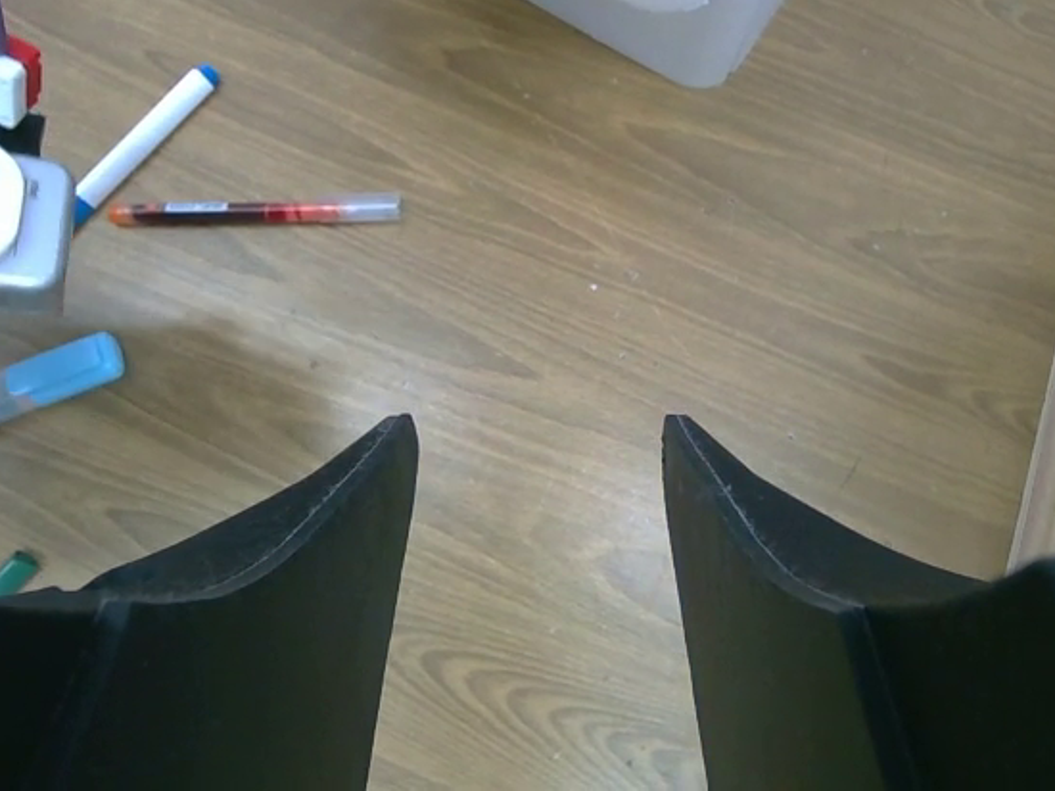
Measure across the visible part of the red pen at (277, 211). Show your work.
True size ~ 14.1 cm
Endpoints: (110, 218), (399, 207)
Apparent size = sqrt((399 - 110)**2 + (218 - 207)**2) = 289 px
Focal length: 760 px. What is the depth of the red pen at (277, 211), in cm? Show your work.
Distance = focal length * true size / apparent size = 760 * 14.1 / 289 = 37.1 cm
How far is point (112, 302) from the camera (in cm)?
36.1
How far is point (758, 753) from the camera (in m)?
0.078
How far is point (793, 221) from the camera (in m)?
0.397
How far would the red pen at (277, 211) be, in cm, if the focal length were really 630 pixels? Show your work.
Distance = focal length * true size / apparent size = 630 * 14.1 / 289 = 30.7 cm
